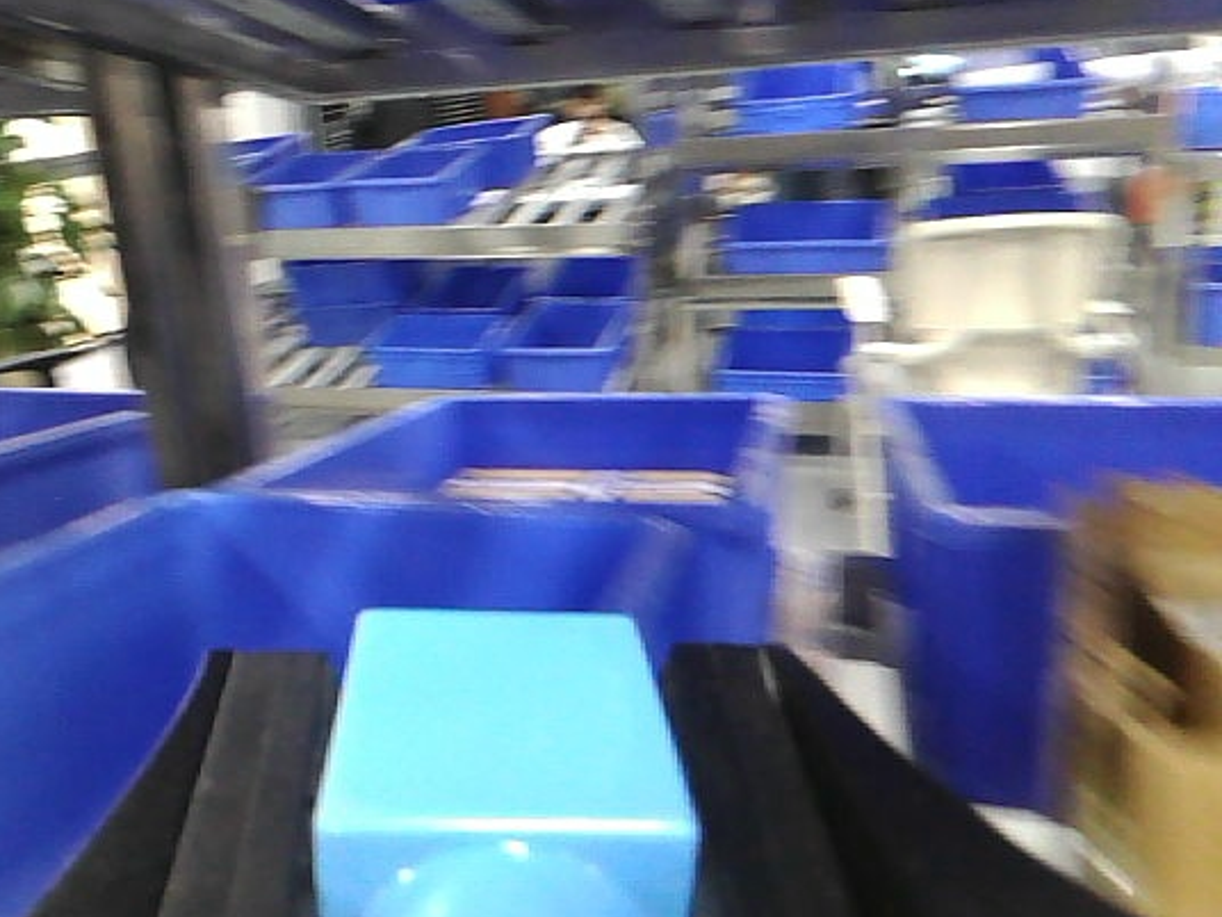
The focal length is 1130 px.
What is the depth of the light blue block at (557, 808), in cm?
8.6
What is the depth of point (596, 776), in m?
0.092
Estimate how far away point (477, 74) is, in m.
0.973
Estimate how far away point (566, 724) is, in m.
0.099
